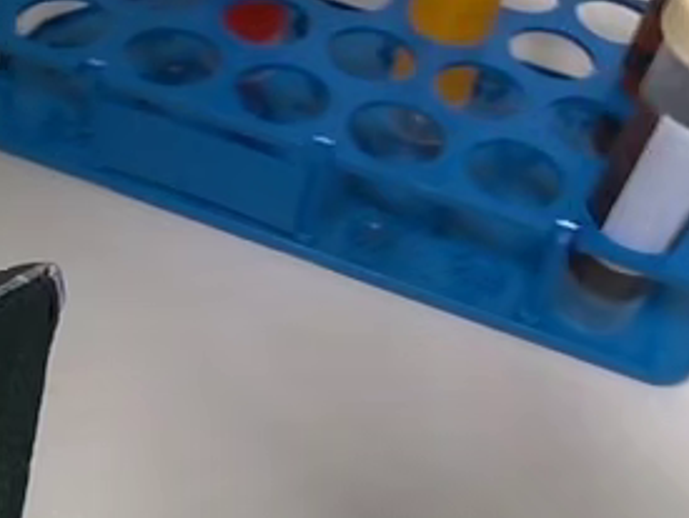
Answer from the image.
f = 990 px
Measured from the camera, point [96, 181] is 30.5 cm away.
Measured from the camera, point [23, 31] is 29.3 cm away.
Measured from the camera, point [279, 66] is 29.3 cm away.
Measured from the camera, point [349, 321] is 28.9 cm away.
